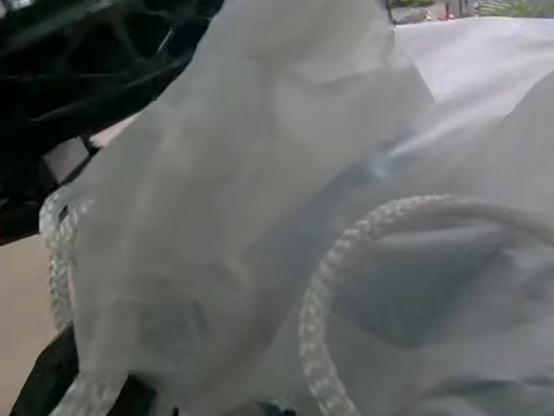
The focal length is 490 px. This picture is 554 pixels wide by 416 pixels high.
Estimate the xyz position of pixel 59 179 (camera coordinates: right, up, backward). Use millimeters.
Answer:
(-47, 6, -106)

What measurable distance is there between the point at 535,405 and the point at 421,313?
0.02 m

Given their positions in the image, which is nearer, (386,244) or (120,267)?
(120,267)

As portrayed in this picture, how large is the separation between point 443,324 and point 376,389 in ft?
0.06

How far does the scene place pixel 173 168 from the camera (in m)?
0.08

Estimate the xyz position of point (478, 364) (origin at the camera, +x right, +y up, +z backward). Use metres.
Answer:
(0.037, -0.029, -0.091)

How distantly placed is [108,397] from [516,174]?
9.1cm

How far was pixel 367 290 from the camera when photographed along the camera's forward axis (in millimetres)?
108

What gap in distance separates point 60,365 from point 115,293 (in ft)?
0.04

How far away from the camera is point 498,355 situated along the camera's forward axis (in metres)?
0.09

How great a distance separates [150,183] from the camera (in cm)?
7.8

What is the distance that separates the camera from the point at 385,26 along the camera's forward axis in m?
0.12

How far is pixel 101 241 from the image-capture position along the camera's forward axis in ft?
0.25

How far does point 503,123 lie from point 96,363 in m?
0.09

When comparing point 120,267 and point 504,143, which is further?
point 504,143

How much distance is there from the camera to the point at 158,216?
0.08 metres

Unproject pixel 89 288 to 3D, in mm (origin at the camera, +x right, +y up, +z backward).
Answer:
(-28, -12, -74)

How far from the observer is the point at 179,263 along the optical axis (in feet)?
0.26

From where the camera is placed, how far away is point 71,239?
7.9 centimetres

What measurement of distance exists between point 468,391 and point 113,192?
69 millimetres
